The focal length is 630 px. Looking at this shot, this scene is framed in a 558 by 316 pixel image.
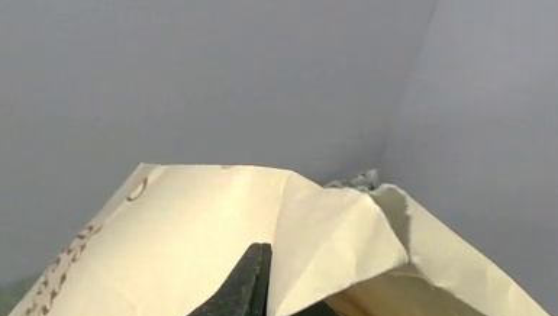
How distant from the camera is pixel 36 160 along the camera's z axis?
2.016 feet

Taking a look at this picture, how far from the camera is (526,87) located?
2.104 ft

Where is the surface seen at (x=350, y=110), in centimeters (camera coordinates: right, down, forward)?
(9.0, -5.9, 79.8)

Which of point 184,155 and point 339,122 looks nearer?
point 184,155

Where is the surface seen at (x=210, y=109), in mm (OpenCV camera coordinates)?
(-72, -51, 678)

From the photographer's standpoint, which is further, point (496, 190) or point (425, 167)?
point (425, 167)

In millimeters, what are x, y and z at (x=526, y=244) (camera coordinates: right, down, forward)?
(278, 97, 691)

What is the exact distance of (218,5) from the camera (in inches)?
23.30

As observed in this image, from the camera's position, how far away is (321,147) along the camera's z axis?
0.821 meters

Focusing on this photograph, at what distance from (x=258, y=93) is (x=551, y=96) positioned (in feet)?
0.995

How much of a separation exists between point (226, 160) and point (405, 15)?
266 mm

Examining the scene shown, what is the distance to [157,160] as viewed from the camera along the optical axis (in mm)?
692

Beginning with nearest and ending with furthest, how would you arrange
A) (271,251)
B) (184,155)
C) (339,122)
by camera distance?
1. (271,251)
2. (184,155)
3. (339,122)

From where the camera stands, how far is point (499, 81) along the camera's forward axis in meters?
0.672

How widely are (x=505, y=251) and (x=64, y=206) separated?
0.497 meters

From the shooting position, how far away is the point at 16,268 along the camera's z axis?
2.295 ft

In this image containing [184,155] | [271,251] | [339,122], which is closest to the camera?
[271,251]

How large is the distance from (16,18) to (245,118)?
27.6 cm

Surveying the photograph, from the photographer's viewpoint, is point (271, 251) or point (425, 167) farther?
point (425, 167)

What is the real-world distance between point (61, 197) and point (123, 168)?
7.0cm

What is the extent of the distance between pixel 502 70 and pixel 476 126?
78 mm

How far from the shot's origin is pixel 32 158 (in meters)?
0.610

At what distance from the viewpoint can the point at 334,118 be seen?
0.792 meters
